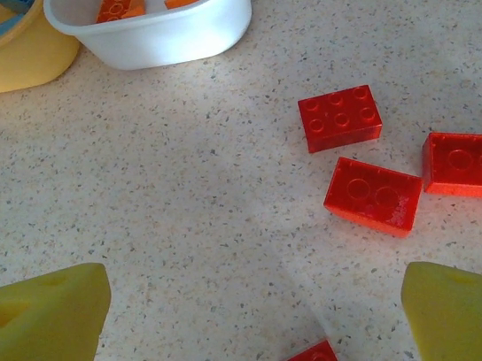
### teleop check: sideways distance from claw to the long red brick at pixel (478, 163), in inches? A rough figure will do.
right 5 inches

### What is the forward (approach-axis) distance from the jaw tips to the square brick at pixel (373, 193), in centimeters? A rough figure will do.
approx. 10 centimeters

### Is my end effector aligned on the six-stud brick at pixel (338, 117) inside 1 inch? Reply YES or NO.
NO

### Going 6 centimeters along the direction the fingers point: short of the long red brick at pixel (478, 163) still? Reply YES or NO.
YES

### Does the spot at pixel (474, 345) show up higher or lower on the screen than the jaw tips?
lower

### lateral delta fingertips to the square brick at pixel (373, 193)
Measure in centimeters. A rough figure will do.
right 7 centimeters

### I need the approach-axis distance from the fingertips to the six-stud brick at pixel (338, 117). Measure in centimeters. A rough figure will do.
approx. 14 centimeters

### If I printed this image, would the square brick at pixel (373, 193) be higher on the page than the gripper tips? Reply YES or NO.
YES

